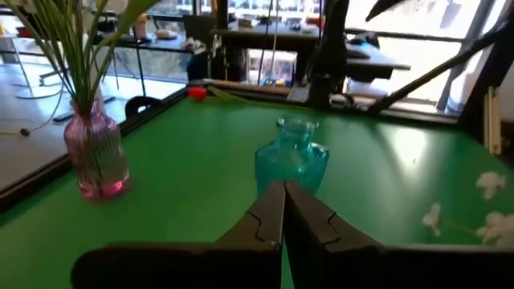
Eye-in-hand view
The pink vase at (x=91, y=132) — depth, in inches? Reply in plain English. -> The camera sees the pink vase at (x=91, y=132) at a depth of 12.1 inches.
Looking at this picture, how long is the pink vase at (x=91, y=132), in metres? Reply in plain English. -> End to end, the pink vase at (x=91, y=132) spans about 0.111 metres.
